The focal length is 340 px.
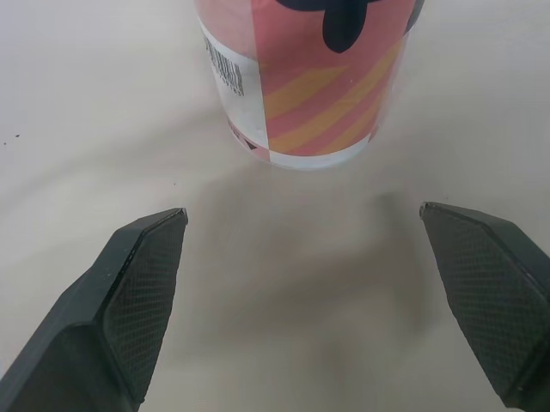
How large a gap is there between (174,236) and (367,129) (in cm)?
8.1

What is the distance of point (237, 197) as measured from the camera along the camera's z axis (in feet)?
0.465

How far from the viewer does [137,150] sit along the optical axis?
0.507 feet

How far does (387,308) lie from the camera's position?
0.115 m

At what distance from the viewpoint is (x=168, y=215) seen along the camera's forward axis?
0.297 feet

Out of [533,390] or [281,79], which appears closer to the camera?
[533,390]

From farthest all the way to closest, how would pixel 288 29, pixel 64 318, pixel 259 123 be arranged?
pixel 259 123
pixel 288 29
pixel 64 318

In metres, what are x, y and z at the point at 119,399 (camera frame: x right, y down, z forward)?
(-0.030, 0.037, 0.064)

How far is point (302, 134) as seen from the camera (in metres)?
0.118

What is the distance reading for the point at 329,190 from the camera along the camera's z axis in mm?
142

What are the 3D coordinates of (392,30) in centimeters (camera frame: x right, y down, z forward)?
(3.0, -4.5, 8.6)

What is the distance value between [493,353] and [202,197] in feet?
0.362

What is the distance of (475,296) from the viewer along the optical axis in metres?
0.076

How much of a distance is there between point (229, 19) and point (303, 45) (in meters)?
0.020

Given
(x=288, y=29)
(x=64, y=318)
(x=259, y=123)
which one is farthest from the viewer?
(x=259, y=123)

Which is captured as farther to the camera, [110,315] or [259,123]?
[259,123]

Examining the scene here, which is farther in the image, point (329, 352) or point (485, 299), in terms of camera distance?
point (329, 352)

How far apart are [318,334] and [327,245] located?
0.109ft

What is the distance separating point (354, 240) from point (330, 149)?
3.6 centimetres

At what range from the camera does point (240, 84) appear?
10.4cm

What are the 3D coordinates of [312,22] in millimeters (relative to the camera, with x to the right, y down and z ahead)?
(9, -42, 77)

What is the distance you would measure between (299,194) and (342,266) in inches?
1.38

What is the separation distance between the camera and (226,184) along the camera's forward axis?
5.70 inches
